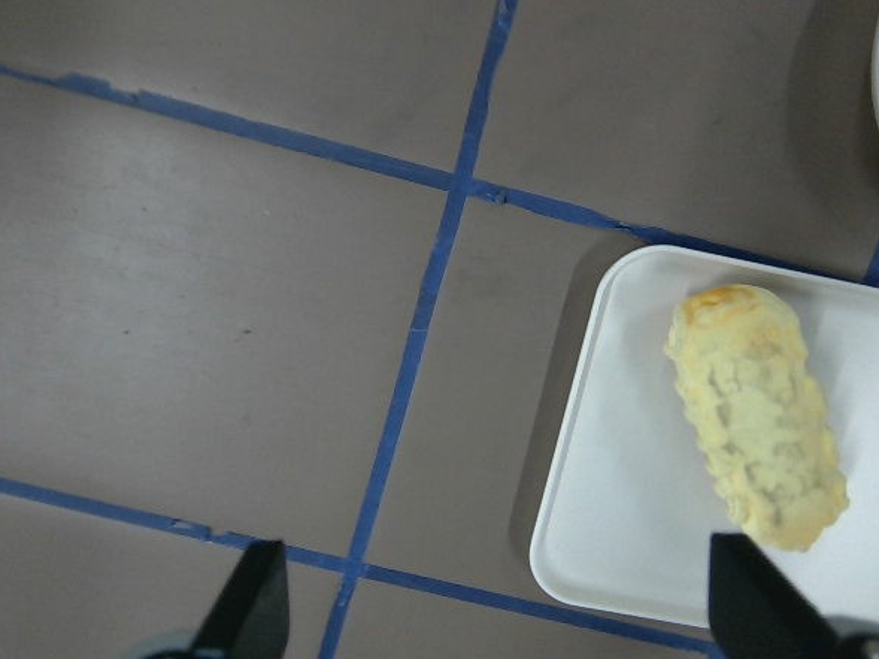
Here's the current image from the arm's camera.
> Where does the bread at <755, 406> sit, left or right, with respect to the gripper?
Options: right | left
right
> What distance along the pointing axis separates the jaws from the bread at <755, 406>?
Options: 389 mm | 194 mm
194 mm
